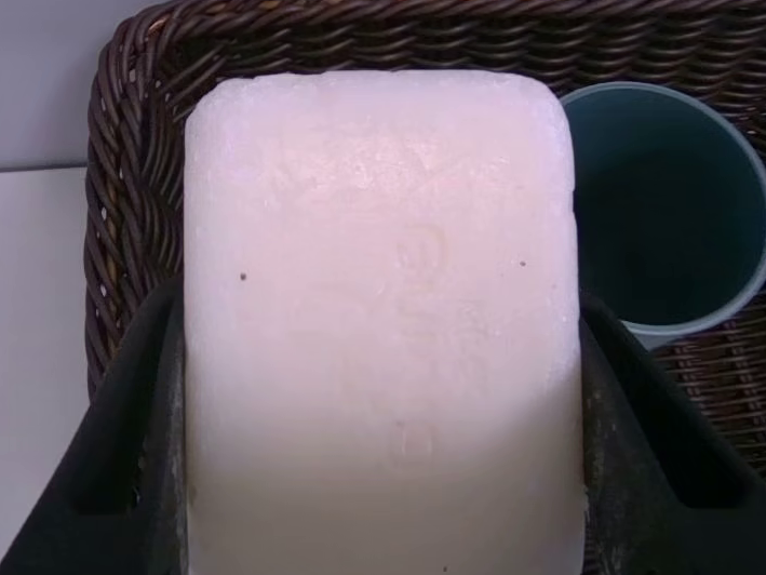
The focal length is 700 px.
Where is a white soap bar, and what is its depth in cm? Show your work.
Location: (386, 484)
Edge pixels: (188, 356), (578, 349)
Size in pixels = √((578 - 188)² + (356 - 349)²) = 390 px
Physical size ≈ 6.2 cm
Distance from the camera = focal length × physical size / size in pixels = 700 × 6.2 / 390 = 11.1 cm
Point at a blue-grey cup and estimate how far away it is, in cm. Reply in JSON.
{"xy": [673, 187], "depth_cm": 21.1}
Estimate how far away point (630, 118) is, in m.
0.197
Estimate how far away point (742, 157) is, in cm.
18.3
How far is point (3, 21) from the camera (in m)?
0.244
